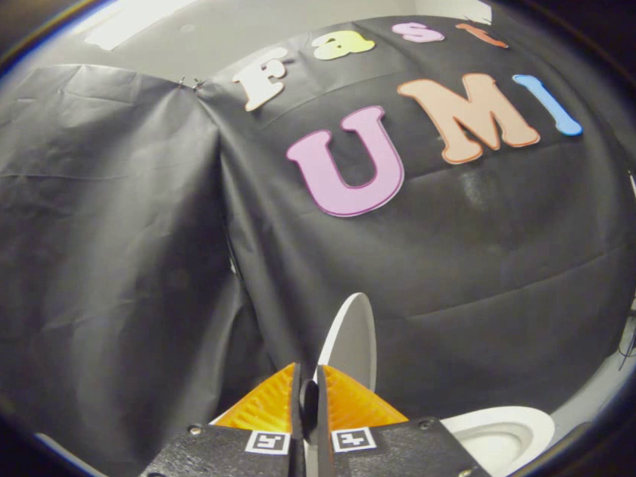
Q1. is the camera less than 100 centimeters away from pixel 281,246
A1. Yes.

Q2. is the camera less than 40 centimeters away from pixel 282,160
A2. No.

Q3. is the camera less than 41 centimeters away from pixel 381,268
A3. No.

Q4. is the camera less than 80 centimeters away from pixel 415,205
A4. Yes.

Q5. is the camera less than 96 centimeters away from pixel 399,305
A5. Yes.

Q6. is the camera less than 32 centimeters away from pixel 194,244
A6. No.

